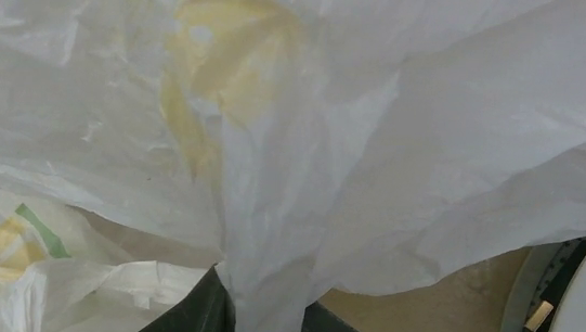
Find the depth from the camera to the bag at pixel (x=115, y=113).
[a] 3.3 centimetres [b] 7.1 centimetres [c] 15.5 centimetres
c
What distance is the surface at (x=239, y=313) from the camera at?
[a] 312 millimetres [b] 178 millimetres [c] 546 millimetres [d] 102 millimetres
d
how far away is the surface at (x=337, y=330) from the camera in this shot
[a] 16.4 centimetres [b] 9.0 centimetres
b
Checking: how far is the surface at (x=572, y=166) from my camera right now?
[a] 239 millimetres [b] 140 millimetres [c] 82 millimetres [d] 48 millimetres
b
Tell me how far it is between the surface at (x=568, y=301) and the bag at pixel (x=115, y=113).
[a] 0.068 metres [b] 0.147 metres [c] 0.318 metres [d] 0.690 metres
b
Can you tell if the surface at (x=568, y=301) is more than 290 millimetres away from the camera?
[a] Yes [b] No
b
